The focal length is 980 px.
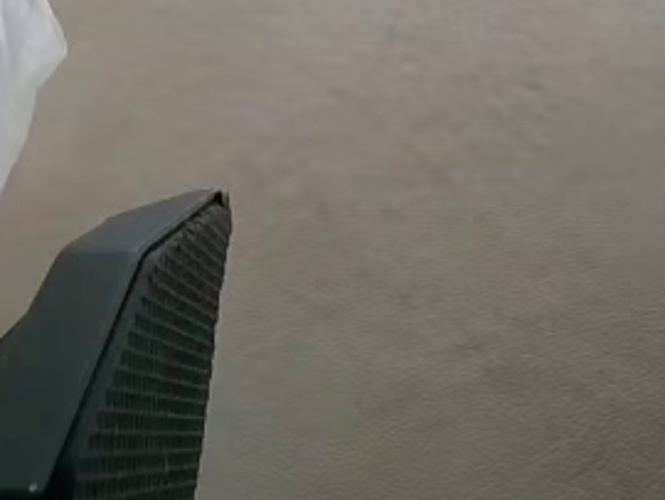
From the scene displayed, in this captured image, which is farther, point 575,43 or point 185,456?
point 575,43

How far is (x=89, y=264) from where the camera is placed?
3.08 inches

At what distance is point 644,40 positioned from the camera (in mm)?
142

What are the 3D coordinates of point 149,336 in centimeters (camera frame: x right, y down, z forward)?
(-1.4, 0.7, 7.6)

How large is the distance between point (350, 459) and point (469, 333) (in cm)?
2.0

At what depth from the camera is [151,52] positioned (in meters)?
0.157

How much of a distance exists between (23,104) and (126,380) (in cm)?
7.1

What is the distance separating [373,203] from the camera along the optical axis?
13.0cm

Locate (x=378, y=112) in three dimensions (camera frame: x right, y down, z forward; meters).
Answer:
(0.007, -0.020, 0.141)

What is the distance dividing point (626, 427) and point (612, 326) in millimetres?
13

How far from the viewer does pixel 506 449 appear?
0.345 feet

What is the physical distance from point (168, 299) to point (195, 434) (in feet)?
0.058

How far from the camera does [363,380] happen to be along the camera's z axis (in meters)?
0.113

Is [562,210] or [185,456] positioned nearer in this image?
[185,456]

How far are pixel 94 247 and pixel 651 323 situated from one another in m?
0.064

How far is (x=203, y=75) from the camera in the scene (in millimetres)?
151

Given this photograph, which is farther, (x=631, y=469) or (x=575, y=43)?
(x=575, y=43)

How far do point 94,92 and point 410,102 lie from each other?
1.96 inches

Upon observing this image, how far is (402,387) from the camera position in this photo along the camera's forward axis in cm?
11.2

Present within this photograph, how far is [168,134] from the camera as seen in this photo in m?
0.144

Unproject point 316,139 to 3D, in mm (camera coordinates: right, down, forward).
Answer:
(-2, -16, 139)
